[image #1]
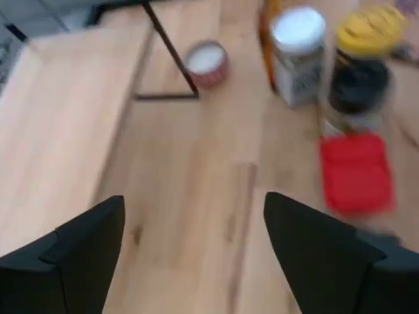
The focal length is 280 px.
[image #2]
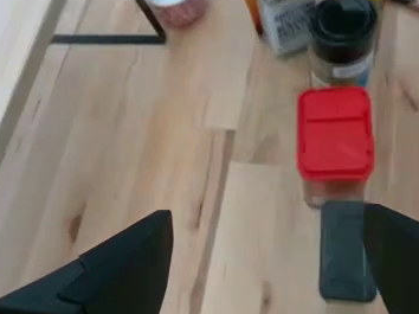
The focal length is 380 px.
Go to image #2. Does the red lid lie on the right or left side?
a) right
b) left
a)
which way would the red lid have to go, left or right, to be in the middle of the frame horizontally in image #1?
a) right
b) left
b)
